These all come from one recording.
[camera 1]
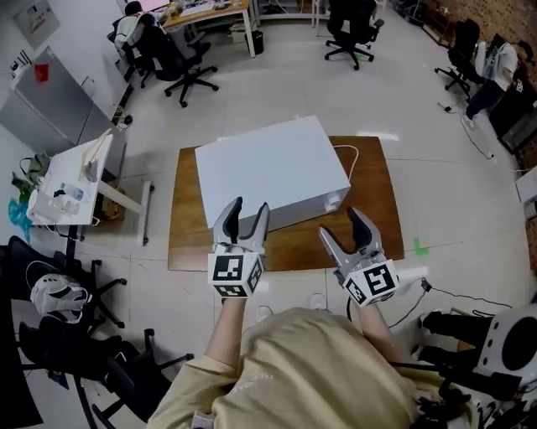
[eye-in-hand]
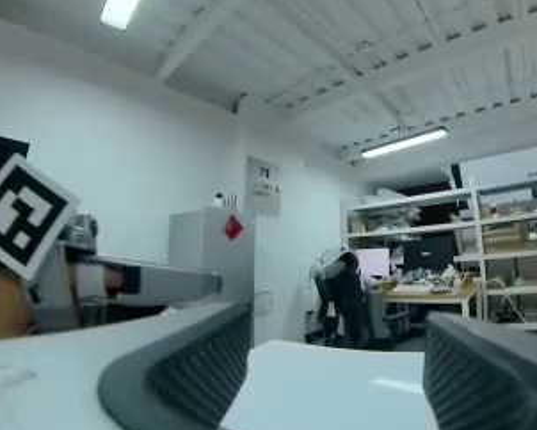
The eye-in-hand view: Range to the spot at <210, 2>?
Approximately 5.8 feet.

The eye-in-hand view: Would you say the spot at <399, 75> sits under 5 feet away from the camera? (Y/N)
N

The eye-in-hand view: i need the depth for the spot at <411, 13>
About 5.5 feet from the camera.

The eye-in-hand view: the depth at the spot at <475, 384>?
0.2 feet.

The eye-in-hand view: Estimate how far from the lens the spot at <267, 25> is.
Looks like 6.6 feet.

